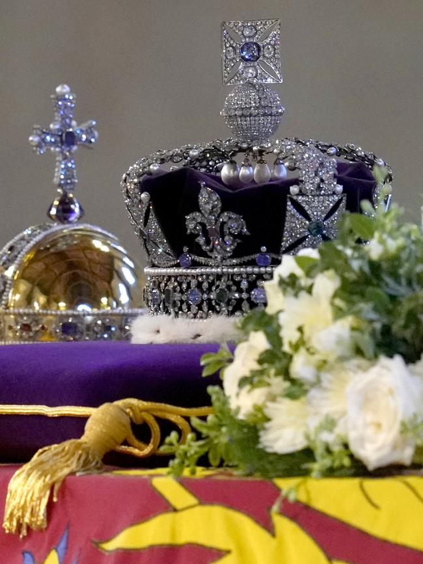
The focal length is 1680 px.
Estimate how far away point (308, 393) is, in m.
1.111
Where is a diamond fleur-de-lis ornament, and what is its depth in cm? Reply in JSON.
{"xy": [215, 226], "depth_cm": 160.9}
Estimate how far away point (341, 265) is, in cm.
112.0
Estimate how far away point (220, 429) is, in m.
1.178
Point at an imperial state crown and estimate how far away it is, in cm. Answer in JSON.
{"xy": [241, 191], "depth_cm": 159.6}
